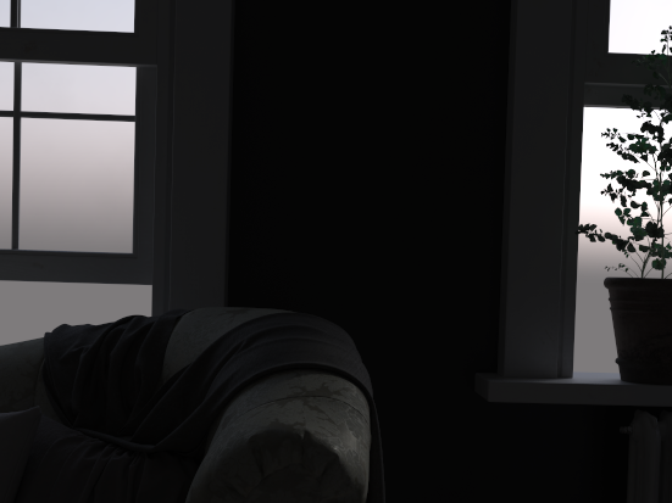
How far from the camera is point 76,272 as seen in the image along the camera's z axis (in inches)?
143

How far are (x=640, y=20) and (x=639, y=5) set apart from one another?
1.9 inches

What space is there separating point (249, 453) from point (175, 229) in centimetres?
165

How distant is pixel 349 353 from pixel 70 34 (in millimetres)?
1700

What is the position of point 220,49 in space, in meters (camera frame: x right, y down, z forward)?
(-0.37, -0.65, 3.57)

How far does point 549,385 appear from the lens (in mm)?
3408

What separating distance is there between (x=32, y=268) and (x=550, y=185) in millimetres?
1741

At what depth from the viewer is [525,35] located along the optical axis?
3.59 metres

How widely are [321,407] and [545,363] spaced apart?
1568 mm

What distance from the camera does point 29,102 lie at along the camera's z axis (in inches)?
145

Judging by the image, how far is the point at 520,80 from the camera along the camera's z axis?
141 inches

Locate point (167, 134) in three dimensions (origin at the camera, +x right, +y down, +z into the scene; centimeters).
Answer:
(-55, -38, 361)

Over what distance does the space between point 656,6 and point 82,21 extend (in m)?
1.90

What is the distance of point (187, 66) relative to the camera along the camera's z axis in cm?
357

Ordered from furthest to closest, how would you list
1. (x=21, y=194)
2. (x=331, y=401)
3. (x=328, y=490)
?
(x=21, y=194)
(x=331, y=401)
(x=328, y=490)

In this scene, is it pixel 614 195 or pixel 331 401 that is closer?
pixel 331 401

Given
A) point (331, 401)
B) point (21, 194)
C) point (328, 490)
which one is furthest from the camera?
point (21, 194)

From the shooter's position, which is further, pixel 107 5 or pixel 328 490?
pixel 107 5

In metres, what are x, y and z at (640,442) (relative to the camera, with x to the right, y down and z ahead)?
(0.98, 0.61, 3.41)

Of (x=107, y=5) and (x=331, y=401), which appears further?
(x=107, y=5)

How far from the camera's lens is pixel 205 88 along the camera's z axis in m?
3.57

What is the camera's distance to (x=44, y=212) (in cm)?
366

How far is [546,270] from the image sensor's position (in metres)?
3.57
